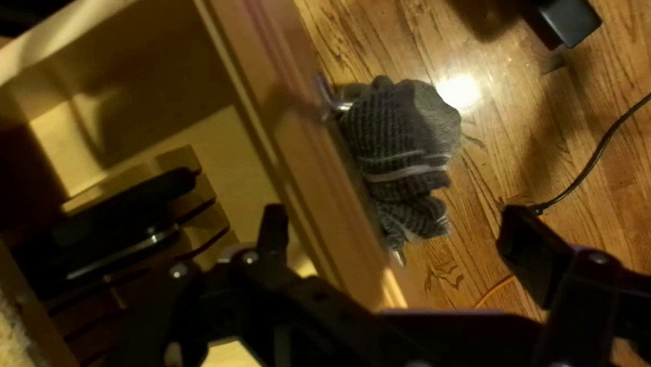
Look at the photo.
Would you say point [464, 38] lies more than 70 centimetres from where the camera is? yep
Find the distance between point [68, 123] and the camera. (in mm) 296 millimetres
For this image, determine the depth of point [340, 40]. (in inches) 41.1 inches
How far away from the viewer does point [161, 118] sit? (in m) 0.285 metres
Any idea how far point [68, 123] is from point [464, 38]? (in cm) 92.6 centimetres
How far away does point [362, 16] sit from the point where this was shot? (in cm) 102.3 centimetres
